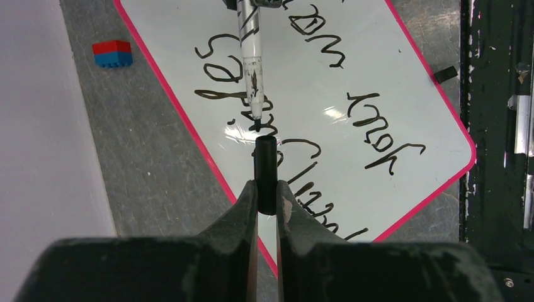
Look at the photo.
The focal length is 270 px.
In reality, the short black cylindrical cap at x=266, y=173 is 0.011 meters wide.
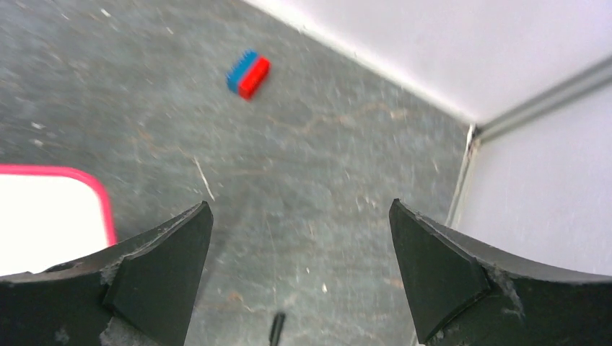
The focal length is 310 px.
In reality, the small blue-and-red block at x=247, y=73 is 0.047 meters wide.
